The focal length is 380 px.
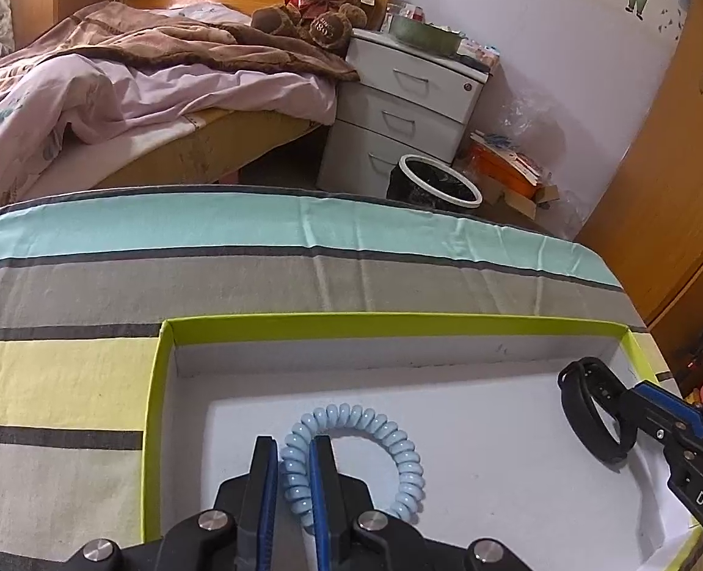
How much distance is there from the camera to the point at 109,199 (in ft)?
0.640

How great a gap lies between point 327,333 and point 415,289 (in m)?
0.086

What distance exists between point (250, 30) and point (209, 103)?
50.5 cm

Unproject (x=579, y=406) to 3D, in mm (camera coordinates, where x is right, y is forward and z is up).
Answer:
(127, 170, -58)

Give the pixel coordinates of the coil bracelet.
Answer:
(350, 461)

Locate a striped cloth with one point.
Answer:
(57, 302)

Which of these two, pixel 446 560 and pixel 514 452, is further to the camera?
pixel 514 452

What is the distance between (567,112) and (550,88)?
11.1cm

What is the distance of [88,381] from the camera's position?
0.120m

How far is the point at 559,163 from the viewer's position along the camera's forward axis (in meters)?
1.303

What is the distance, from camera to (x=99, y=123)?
0.466m

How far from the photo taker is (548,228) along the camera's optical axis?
1438 millimetres

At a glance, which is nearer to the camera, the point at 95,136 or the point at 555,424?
the point at 555,424

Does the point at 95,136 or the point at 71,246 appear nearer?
the point at 71,246

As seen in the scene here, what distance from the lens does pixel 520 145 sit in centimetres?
131.5

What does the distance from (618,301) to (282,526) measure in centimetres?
35.9

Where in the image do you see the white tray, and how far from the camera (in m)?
(399, 323), 0.150 m

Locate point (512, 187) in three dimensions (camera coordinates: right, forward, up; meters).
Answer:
(0.580, 1.238, 0.368)

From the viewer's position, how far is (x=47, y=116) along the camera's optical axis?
1.089 ft

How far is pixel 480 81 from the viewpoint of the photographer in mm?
885
